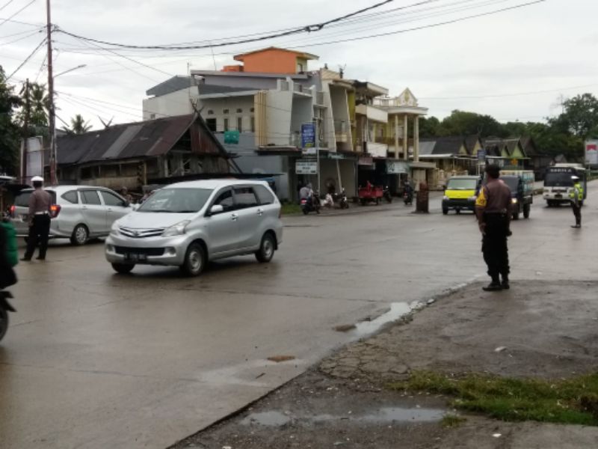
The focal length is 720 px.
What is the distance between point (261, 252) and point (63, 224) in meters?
6.75

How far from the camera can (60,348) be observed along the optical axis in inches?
295

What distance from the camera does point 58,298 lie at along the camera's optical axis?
1055 centimetres

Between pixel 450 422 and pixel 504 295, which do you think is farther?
pixel 504 295

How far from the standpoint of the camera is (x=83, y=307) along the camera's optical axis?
9.85m

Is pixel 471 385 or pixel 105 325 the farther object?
pixel 105 325

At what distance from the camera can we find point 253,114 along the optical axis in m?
52.1

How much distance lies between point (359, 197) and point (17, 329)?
155 feet

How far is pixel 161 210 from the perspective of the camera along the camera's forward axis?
1344cm

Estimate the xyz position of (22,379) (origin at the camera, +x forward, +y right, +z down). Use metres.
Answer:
(6.36, -2.44, 1.36)

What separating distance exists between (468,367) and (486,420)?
5.14 ft

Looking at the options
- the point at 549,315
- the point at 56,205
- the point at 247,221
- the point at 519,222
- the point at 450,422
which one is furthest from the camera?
the point at 519,222

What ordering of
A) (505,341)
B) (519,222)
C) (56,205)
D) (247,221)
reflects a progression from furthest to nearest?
(519,222) → (56,205) → (247,221) → (505,341)

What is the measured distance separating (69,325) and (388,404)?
4.65 m

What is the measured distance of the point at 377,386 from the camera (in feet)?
19.9

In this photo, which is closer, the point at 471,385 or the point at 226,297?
the point at 471,385

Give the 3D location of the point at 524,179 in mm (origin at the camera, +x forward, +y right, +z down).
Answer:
(38250, 11993, -2367)

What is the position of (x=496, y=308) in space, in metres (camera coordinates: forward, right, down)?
(9.49, 2.61, 1.11)

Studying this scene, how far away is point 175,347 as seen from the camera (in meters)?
7.53

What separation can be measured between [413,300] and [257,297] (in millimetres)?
2341

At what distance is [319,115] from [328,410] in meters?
51.3

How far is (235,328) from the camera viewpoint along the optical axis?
335 inches

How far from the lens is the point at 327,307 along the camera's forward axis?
33.0ft
